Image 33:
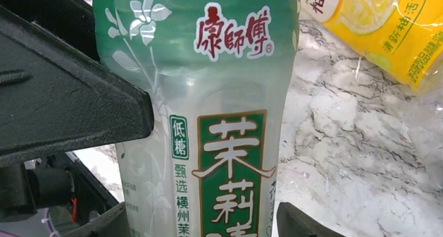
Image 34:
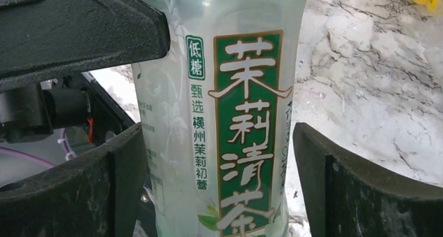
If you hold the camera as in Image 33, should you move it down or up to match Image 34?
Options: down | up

down

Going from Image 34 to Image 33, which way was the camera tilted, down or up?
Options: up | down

up

